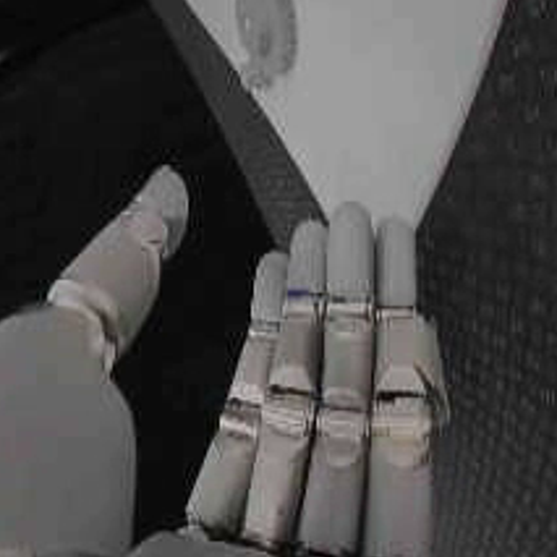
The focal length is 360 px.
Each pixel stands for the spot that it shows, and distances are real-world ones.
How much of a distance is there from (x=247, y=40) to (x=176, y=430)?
0.644 meters

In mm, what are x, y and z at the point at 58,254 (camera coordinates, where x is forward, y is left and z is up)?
(949, 676, 75)

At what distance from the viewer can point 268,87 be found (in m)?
0.287

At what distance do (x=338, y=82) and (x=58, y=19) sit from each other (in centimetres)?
165.0

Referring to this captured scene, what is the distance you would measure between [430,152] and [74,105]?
1.448m

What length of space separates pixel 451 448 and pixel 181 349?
0.659 metres

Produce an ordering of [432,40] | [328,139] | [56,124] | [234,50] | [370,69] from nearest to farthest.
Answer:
[432,40] → [370,69] → [328,139] → [234,50] → [56,124]

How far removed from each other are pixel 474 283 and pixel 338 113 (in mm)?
112

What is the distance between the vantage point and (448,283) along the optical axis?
16.2cm

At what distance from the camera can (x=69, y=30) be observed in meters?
1.295

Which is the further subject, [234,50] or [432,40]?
[234,50]

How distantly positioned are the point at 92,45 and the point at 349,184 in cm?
163.8

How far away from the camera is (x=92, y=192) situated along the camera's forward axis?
1062 millimetres

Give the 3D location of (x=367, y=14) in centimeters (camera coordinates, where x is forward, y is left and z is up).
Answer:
(15.3, -4.7, 9.8)

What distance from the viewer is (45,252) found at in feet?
3.093

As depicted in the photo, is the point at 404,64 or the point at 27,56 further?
the point at 27,56

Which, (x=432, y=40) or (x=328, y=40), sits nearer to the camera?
(x=432, y=40)

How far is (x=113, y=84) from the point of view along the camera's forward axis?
4.162 feet

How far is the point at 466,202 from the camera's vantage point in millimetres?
139

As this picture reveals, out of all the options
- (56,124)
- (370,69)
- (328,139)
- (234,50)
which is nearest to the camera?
(370,69)

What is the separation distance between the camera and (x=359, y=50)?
0.169 metres

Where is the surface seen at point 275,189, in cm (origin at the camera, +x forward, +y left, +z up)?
(35.3, 0.1, 7.1)

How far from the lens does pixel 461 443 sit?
16.8 centimetres
